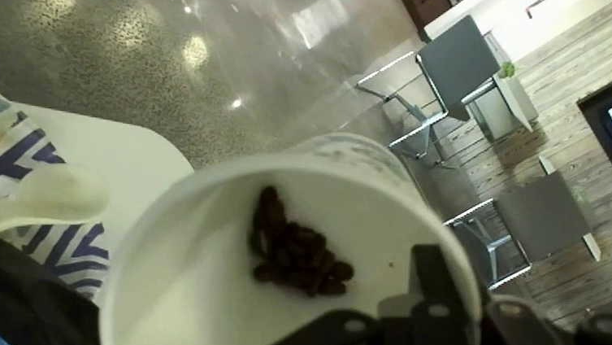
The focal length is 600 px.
I'm trying to figure out how much farther back the spot at column 383, row 22 is than the cup at pixel column 185, row 294. Any idea, in meters? Answer in a sentence.
The offset in depth of the spot at column 383, row 22 relative to the cup at pixel column 185, row 294 is 5.28 m.
whether the spot at column 26, row 21 is farther from the viewer than the spot at column 500, row 280
No
closest to cam between the spot at column 398, row 150 and the spot at column 305, row 93? Answer in a sentence.
Between the spot at column 398, row 150 and the spot at column 305, row 93, the one that comes first in depth is the spot at column 305, row 93.
The spot at column 100, row 15 — depth, in meters? Answer in a sentence.
From the viewpoint of this photo, the spot at column 100, row 15 is 1.86 m away.
Measure the spot at column 100, row 15 to the cup at pixel column 185, row 294, straight line. In meters, please. Answer in a sentence.
The distance of the spot at column 100, row 15 from the cup at pixel column 185, row 294 is about 1.84 m.
I need to know if the spot at column 418, row 141 is closer than 8 m to the camera.
Yes
